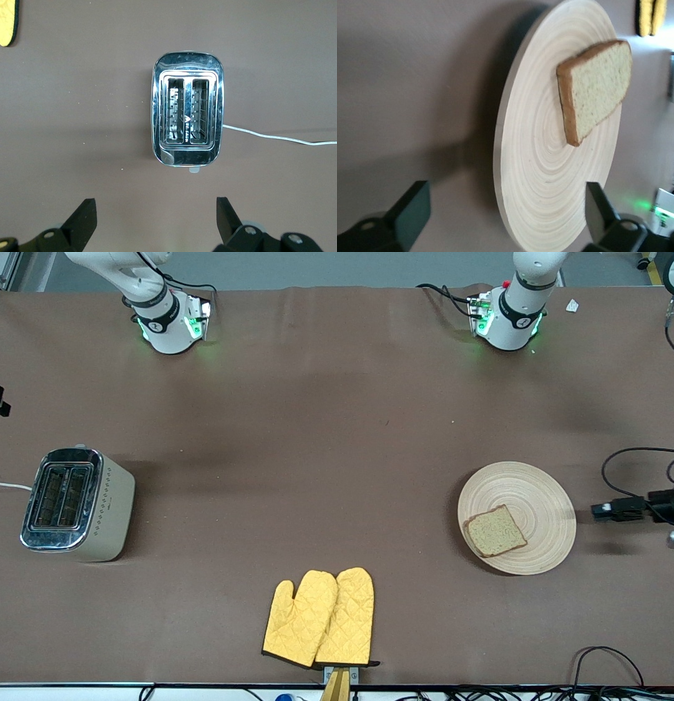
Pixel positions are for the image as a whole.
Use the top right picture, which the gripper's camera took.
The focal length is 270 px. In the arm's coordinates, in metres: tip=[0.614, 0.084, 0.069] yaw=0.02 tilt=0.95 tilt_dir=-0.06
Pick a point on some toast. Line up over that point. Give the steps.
Toast: pixel (599, 90)
Spot straight below the gripper: (431, 169)
Gap right in the picture ≈ 0.238 m
Gap up in the picture ≈ 0.037 m
Picture right, in the arm's axes = (cos(yaw), sin(yaw)) = (cos(0.02), sin(0.02)) = (1.000, 0.020)
Picture up, in the arm's axes = (-sin(yaw), cos(yaw)) = (-0.020, 1.000)
Move = gap right · picture right + gap up · picture up = 0.238 · (1.000, 0.020) + 0.037 · (-0.020, 1.000) = (0.237, 0.042) m
Target = tip + move = (0.614, 0.084) + (0.237, 0.042) = (0.851, 0.126) m
Distance to move = √(0.237² + 0.042²) = 0.241 m
Already lined up (within 0.02 m)? 0.241 ≥ 0.02, so no
